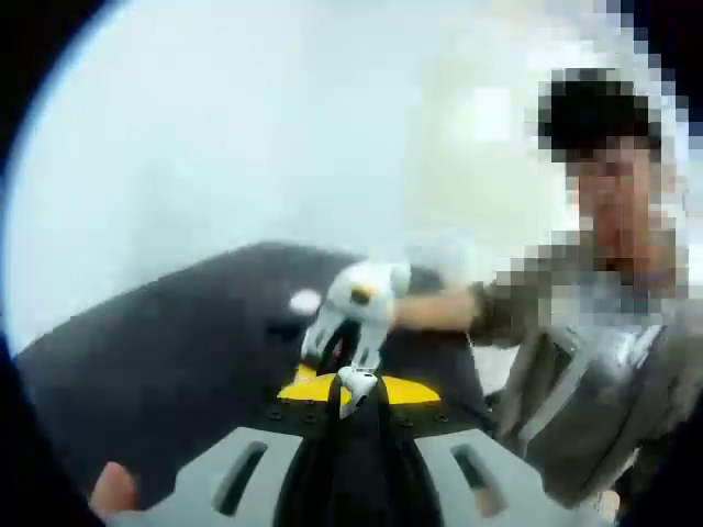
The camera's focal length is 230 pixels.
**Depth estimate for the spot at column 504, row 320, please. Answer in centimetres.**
34.3 centimetres

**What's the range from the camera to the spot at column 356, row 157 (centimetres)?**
74.9 centimetres

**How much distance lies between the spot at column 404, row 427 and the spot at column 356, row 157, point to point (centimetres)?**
82.1 centimetres

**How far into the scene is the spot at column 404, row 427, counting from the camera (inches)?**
2.4 inches

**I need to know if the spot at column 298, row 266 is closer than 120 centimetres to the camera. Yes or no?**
Yes

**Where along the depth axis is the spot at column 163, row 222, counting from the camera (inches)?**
15.8 inches

